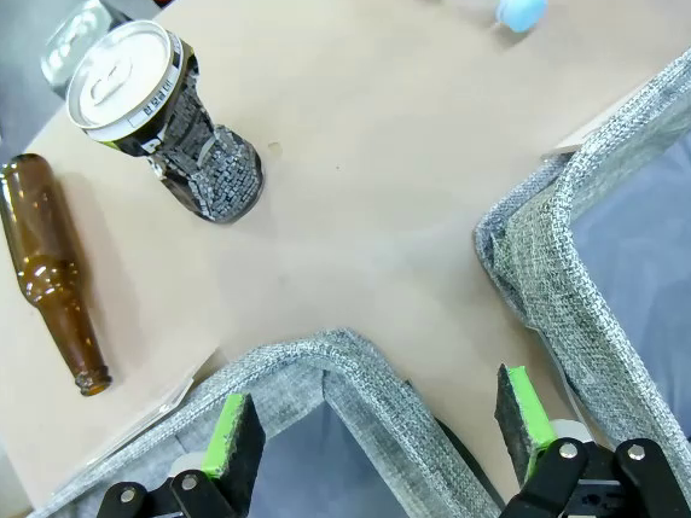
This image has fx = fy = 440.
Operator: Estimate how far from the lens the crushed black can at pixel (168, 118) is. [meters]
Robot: It's about 0.163 m away.
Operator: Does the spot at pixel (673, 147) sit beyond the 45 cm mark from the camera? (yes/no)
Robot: no
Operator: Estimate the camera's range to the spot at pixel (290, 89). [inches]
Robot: About 10.8 in.
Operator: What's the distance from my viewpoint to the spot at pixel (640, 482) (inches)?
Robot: Its depth is about 2.8 in.
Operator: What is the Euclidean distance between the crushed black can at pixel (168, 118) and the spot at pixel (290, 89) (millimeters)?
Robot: It comes to 130 mm.
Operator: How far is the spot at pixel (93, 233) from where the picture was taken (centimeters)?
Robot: Its depth is about 29.0 cm.
